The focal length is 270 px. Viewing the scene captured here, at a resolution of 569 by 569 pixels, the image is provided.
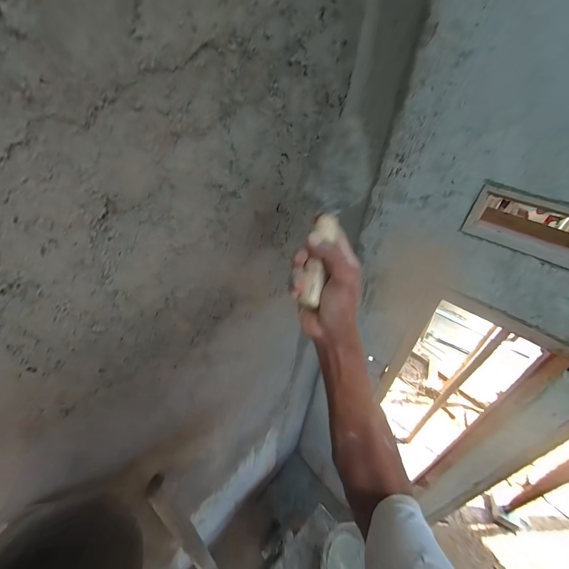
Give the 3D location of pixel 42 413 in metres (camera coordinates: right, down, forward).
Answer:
(-0.423, 0.226, 0.473)

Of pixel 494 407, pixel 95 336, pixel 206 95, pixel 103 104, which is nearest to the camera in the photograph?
pixel 103 104

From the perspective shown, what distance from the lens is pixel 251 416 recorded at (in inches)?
48.80

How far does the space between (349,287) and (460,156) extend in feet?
2.547

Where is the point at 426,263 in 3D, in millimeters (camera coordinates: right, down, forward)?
(532, -81, 1015)

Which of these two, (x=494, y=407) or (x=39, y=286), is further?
(x=494, y=407)

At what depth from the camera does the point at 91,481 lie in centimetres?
56.8

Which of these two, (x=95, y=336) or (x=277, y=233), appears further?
(x=277, y=233)

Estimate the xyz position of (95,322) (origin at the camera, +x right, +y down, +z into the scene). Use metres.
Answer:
(-0.316, 0.064, 0.453)

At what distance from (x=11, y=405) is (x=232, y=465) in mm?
1215

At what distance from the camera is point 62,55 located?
0.291 meters

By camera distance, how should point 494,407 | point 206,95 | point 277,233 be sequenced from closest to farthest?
point 206,95 < point 277,233 < point 494,407

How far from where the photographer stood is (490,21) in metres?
0.661

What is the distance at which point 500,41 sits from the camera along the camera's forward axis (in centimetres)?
66.3

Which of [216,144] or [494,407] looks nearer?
[216,144]

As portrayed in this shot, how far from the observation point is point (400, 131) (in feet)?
2.904

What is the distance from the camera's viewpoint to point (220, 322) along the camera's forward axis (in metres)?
0.713

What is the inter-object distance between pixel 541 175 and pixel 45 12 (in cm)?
100.2

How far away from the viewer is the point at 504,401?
113.4 cm

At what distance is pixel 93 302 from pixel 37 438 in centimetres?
29.2

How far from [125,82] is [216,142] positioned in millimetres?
148

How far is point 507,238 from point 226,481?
1.623 meters

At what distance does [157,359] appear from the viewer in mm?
609
